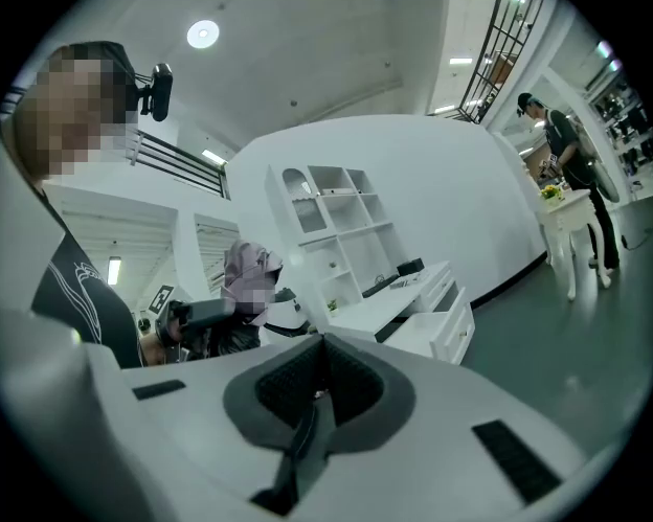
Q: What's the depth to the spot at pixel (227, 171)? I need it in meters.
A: ~2.38 meters
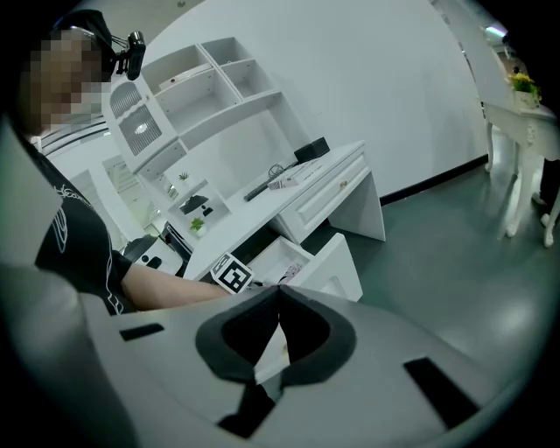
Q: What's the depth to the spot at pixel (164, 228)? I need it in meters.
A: ~1.21 meters
